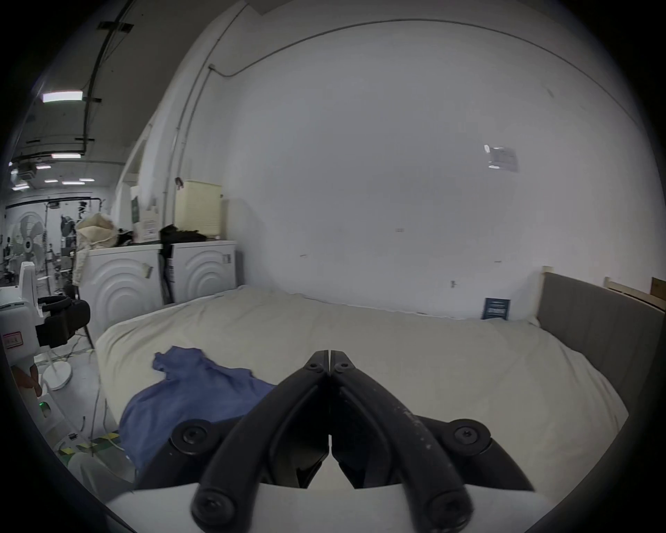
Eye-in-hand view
Depth comparison between the point at (246, 169) and the point at (458, 121): which is farther? Format: JSON
Answer: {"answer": "point at (246, 169)"}
Depth comparison between the point at (232, 153) and the point at (172, 279): which is farther? Format: JSON
Answer: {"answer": "point at (232, 153)"}
Depth comparison between the point at (383, 292) and the point at (286, 221): which is farther? Format: JSON
Answer: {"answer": "point at (286, 221)"}
Estimate depth: the point at (262, 208). Answer in m. Format: JSON
Answer: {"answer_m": 1.50}
